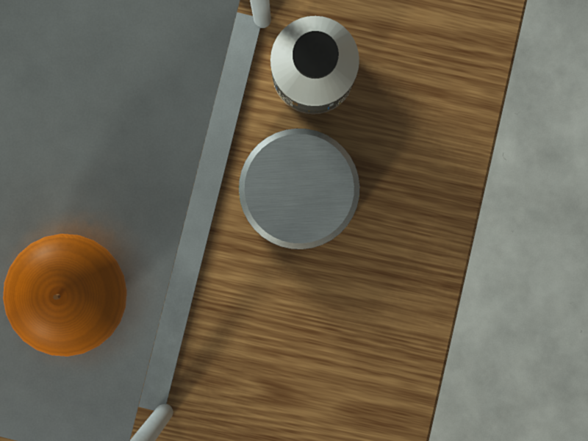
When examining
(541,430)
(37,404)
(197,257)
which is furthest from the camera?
(541,430)

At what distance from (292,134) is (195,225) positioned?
9.9cm

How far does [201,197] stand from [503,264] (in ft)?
2.917

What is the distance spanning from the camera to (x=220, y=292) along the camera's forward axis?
134.4cm

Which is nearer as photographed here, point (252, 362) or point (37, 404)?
point (37, 404)

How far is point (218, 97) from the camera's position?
4.398 ft

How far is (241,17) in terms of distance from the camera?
1.341 metres

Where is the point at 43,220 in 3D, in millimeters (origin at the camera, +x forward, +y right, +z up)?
(1020, -137, 0)

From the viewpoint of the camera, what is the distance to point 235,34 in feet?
4.400

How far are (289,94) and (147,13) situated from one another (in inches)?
9.50

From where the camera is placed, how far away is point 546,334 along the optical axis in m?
2.170

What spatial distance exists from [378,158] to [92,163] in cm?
36.8

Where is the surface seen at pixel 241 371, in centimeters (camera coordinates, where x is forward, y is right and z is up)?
(134.4, -3.8, -10.9)

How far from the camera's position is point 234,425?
4.408 ft

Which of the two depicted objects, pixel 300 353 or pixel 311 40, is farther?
pixel 300 353

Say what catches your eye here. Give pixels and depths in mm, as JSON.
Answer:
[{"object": "bottle", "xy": [314, 64], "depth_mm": 1208}]

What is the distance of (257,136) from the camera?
1346 mm

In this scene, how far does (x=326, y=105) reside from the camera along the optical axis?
1.274m
